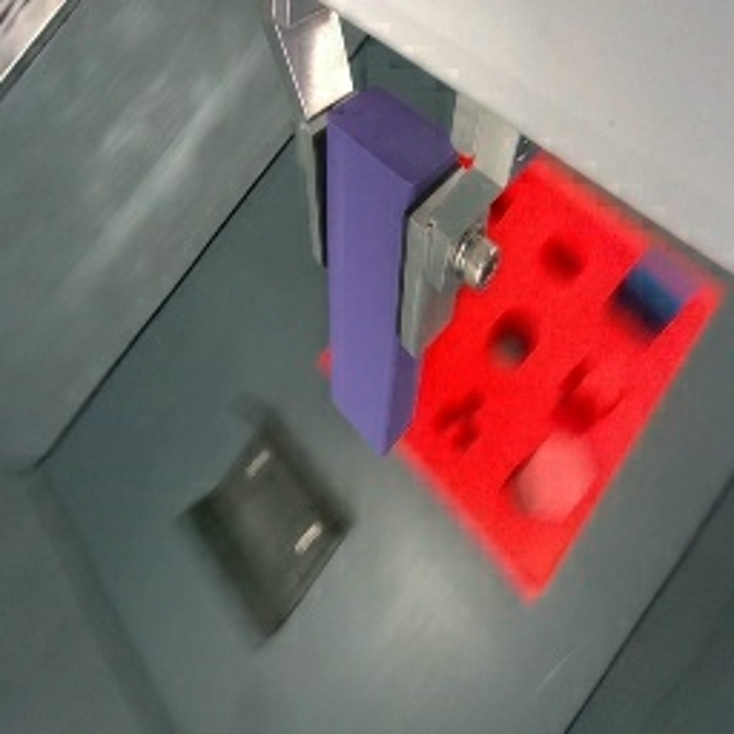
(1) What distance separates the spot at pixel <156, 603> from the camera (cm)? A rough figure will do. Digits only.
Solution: 44
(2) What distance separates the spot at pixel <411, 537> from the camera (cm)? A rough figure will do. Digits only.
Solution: 41
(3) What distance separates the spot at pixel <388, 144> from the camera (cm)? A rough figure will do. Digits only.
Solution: 12
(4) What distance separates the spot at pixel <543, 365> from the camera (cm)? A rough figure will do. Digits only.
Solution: 37
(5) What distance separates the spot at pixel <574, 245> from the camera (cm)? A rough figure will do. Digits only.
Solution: 38
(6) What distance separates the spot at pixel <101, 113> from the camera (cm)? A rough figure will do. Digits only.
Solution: 45
